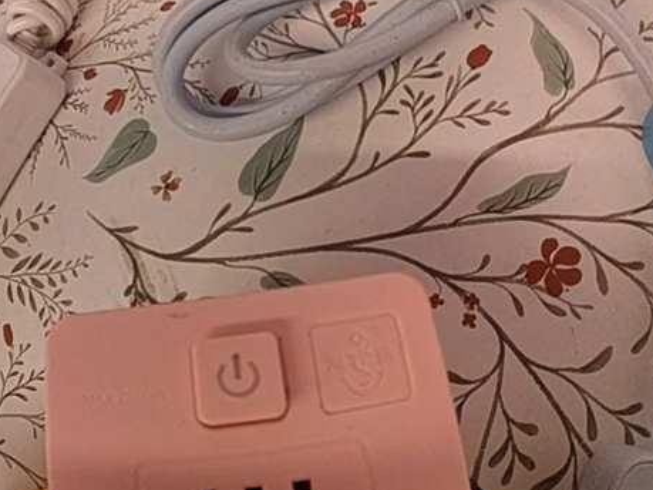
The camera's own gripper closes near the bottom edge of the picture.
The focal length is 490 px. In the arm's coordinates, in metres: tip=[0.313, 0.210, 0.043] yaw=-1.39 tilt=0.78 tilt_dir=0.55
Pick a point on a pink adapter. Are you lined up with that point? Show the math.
Pink adapter: at (266, 436)
Going straight down, the gripper lands at: (273, 484)
Gap right in the image ≈ 0.014 m
Gap up in the image ≈ 0.017 m
Image right, in the arm's axes = (cos(yaw), sin(yaw)) = (cos(-1.39), sin(-1.39)) = (0.180, -0.984)
Image up, in the arm's axes = (-sin(yaw), cos(yaw)) = (0.984, 0.180)
Move = gap right · image right + gap up · image up = 0.014 · (0.180, -0.984) + 0.017 · (0.984, 0.180) = (0.019, -0.011) m
Target = tip + move = (0.313, 0.210) + (0.019, -0.011) = (0.332, 0.199) m
Distance to move = √(0.019² + (-0.011)²) = 0.022 m
Lined up (within 0.02 m)? 0.022 ≥ 0.02, so no
